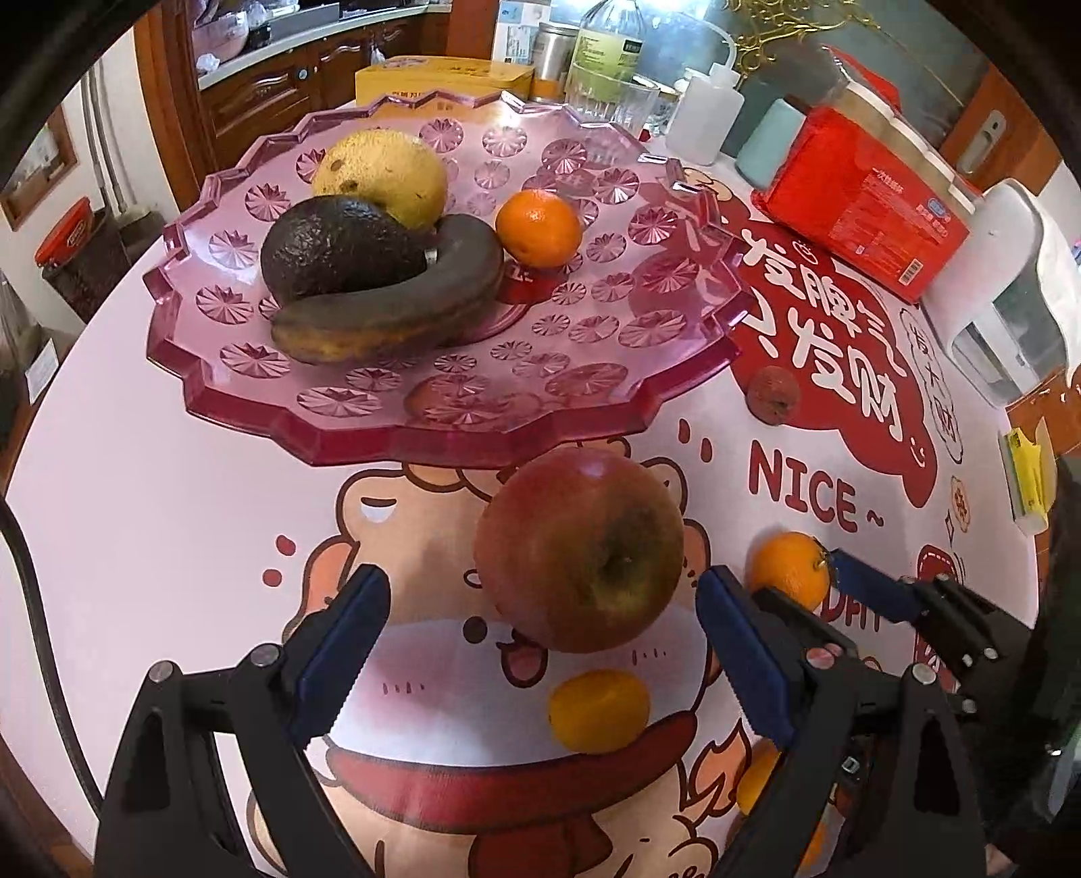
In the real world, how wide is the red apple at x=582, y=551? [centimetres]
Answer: That'd be about 6.2 centimeters.
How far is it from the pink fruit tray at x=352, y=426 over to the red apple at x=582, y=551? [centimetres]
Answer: Somewhere around 6.7 centimeters.
